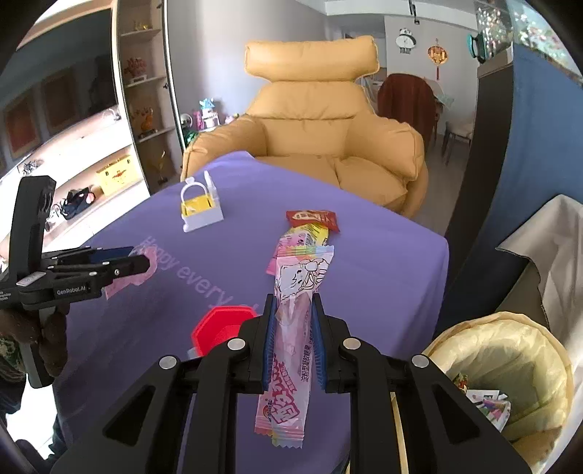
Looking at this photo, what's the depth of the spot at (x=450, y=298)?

It's about 539 millimeters away.

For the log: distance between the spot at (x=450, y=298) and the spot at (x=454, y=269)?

Around 87 millimeters, point to point.

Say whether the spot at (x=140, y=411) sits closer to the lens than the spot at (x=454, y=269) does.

Yes

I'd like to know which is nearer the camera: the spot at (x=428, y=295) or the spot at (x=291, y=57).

The spot at (x=428, y=295), by the look of it.

